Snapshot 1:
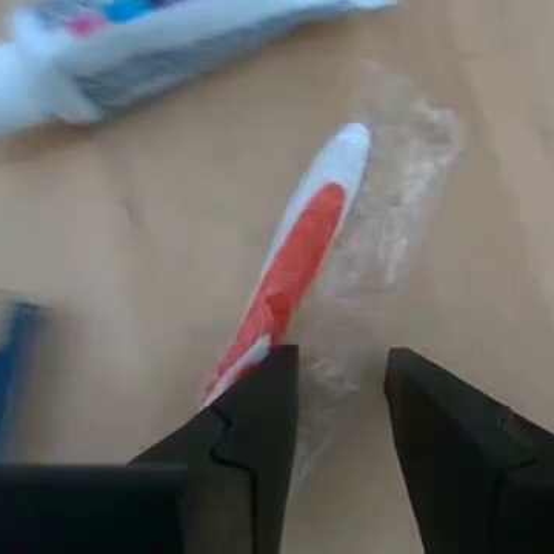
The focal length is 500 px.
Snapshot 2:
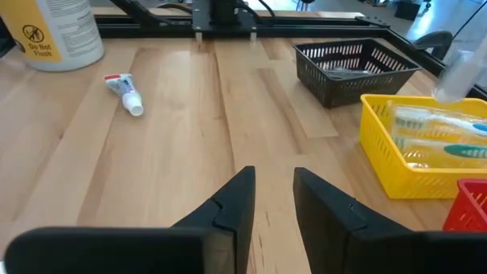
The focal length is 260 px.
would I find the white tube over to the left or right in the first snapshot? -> Left.
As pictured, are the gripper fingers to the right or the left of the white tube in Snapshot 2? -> Right.
